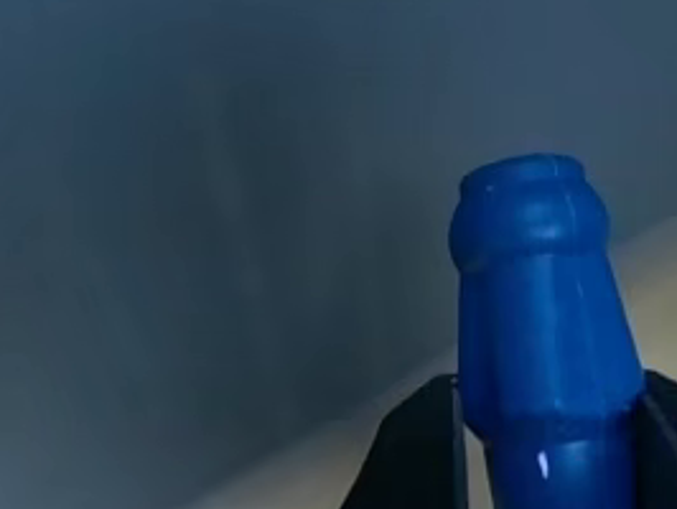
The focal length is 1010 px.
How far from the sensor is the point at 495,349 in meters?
0.123

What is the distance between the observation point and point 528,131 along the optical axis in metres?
0.206

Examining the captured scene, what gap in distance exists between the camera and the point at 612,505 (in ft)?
0.368

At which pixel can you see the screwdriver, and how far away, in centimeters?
(558, 436), 11.6 centimeters

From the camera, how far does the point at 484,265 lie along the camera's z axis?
12.9 cm

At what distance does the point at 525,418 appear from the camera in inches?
4.64

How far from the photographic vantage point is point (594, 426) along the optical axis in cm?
11.5
